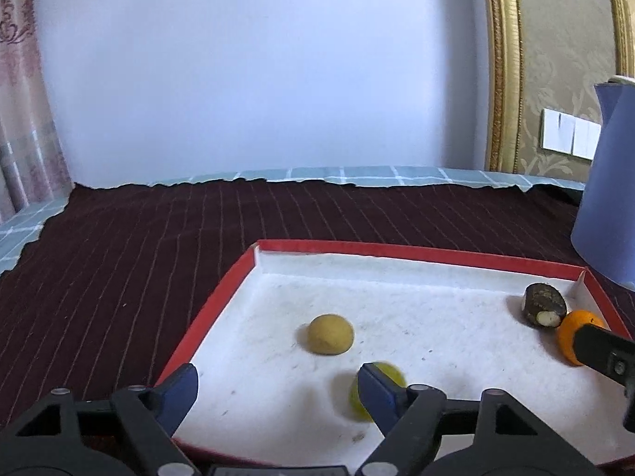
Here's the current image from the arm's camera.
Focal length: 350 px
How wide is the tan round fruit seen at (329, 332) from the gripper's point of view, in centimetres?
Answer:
I'd put it at 3.1 centimetres.
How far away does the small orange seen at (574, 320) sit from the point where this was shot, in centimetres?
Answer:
Looks like 18.4 centimetres.
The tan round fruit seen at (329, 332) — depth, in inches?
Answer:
The camera is 8.7 inches from the tan round fruit seen at (329, 332).
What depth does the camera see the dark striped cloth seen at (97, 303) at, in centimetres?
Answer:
Close to 30.9 centimetres.
